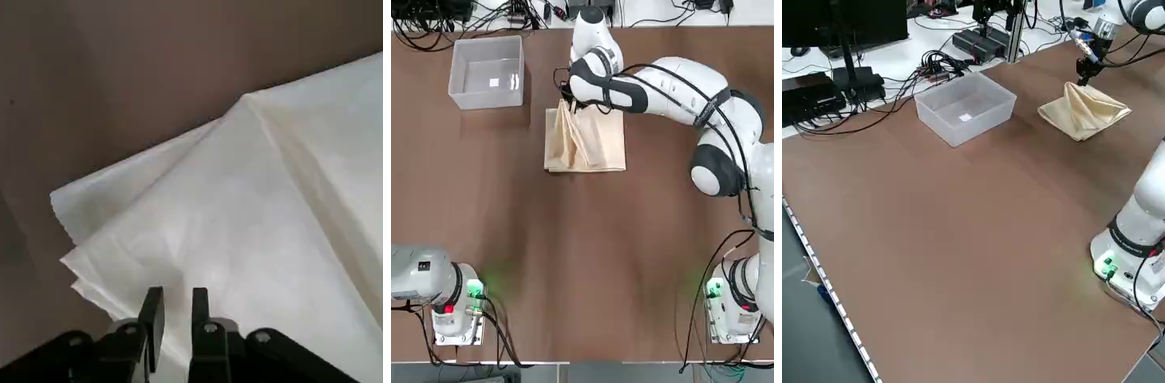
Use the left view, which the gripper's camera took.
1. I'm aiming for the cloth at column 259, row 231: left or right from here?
Right
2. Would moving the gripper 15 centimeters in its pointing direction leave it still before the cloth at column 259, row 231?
No
